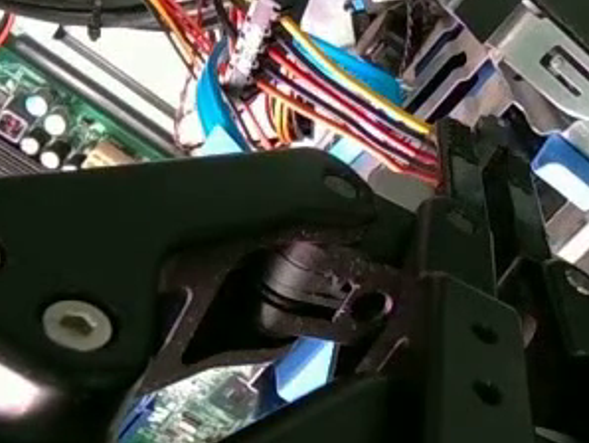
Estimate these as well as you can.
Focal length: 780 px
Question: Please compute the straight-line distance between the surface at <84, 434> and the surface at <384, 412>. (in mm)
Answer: 31 mm

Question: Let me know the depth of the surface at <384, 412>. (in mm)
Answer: 86 mm

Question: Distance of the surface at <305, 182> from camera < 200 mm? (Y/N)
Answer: Y

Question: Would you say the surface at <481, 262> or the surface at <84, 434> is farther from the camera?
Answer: the surface at <481, 262>

